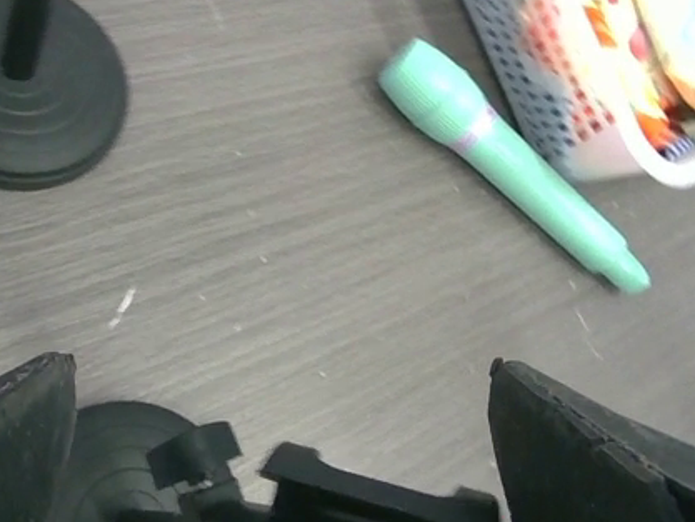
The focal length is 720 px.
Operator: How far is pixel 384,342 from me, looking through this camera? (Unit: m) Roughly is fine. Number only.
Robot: 0.42
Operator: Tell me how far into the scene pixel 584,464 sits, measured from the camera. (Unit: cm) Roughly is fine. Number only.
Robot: 10
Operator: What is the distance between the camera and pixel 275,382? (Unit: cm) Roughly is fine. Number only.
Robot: 38
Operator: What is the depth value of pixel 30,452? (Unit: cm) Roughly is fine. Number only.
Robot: 12
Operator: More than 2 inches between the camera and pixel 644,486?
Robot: Yes
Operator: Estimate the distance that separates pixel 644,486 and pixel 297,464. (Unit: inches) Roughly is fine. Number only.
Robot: 3
